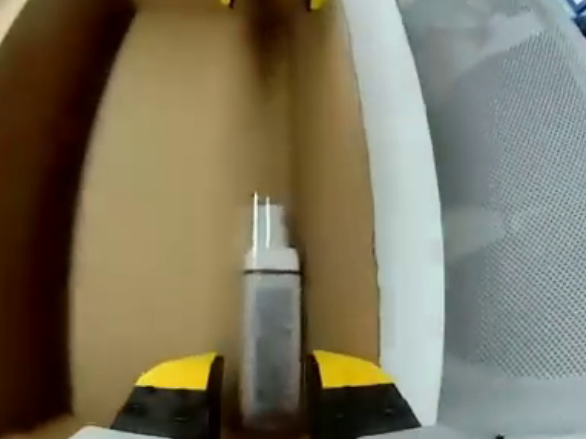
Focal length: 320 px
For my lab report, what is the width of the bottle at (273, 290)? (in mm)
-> 26 mm
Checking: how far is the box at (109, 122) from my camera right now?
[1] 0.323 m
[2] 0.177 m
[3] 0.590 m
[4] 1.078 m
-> 2
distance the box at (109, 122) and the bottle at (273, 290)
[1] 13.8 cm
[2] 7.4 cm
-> 1
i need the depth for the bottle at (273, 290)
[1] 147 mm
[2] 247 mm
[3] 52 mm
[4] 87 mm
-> 1
